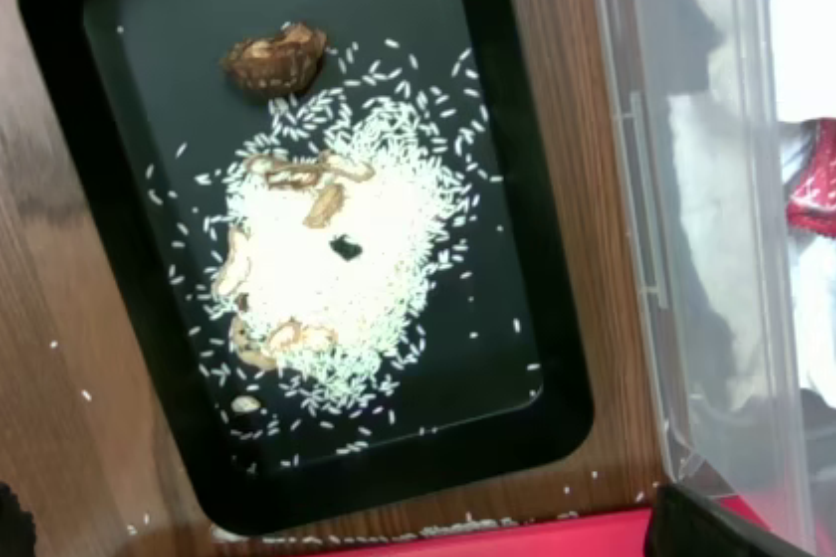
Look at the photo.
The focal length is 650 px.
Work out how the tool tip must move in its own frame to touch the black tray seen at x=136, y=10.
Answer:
Move 9.0 centimetres left, 5.8 centimetres up and 23.9 centimetres forward.
